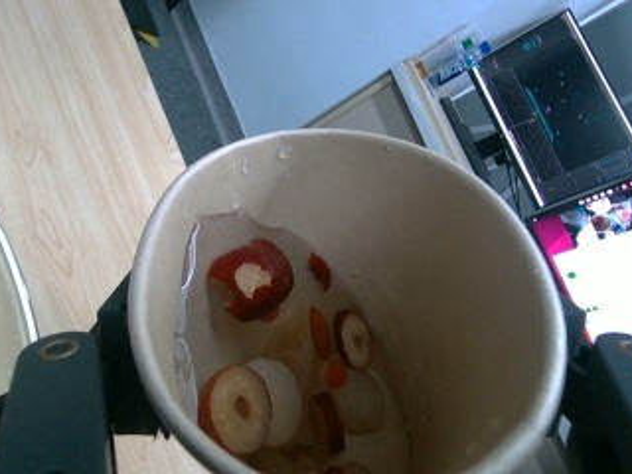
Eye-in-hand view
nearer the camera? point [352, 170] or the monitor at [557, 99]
point [352, 170]
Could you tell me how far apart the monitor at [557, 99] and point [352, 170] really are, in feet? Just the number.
5.7
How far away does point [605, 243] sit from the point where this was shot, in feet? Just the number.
5.0
